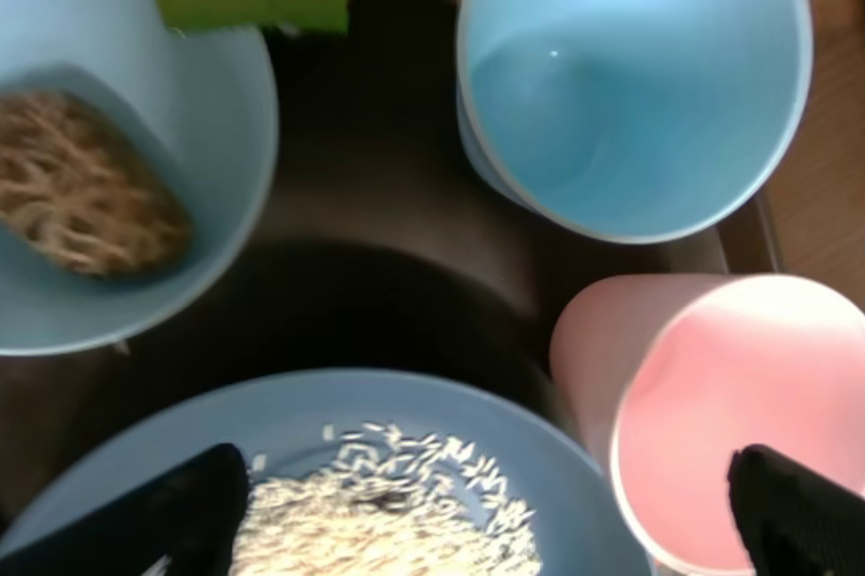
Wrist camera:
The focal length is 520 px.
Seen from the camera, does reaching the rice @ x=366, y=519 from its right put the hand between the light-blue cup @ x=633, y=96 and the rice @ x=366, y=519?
yes
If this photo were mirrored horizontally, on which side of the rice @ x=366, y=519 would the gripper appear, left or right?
left
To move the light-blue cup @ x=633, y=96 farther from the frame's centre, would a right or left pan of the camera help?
left
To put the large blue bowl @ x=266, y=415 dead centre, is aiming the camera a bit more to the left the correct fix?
yes
